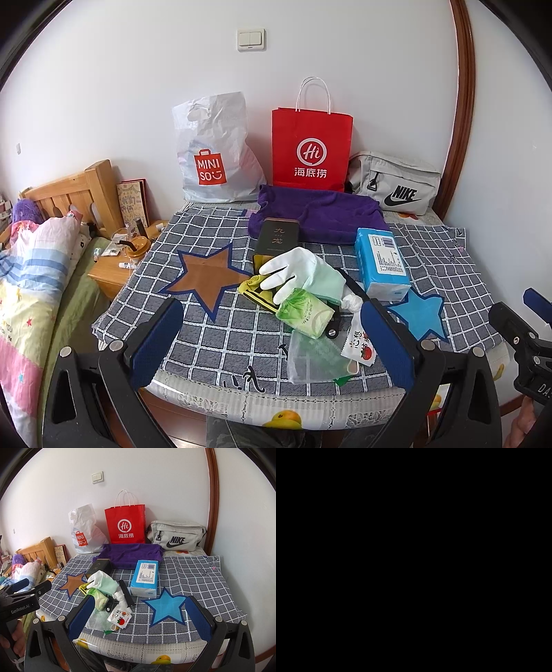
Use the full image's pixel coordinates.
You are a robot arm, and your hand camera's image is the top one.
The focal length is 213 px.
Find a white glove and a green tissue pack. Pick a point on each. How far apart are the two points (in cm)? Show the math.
White glove: at (297, 269), depth ≈ 36.3 cm
Green tissue pack: at (307, 314), depth ≈ 29.8 cm
Offset across the image ≈ 6.0 cm
Depth offset = 36.3 - 29.8 = 6.5 cm
Distance = √(offset across the image² + depth offset²) = √(6.0² + 6.5²) = 8.8 cm
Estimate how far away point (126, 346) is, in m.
0.062
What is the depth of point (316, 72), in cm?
50.4
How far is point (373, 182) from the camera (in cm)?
59.5
